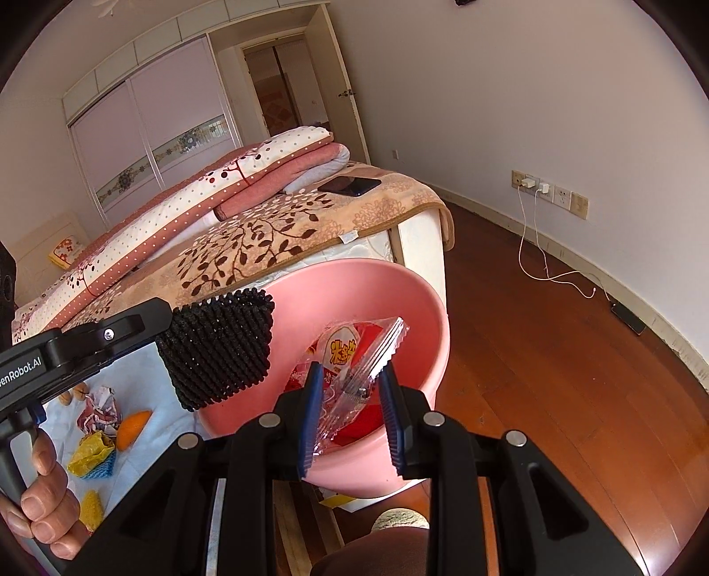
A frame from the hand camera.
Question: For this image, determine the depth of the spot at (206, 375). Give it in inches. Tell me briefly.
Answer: From the viewpoint of this photo, the spot at (206, 375) is 5.7 inches away.

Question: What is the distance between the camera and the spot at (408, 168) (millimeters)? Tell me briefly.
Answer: The camera sees the spot at (408, 168) at a depth of 1953 millimeters.

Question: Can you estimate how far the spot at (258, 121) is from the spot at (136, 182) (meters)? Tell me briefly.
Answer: From the spot at (136, 182) to the spot at (258, 121) it is 1.498 meters.

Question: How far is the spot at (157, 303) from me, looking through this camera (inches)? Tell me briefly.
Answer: In camera coordinates, the spot at (157, 303) has a depth of 4.6 inches.

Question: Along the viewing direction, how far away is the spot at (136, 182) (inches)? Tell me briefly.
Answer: The spot at (136, 182) appears at a camera distance of 75.1 inches.

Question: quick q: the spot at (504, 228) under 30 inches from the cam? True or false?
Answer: False

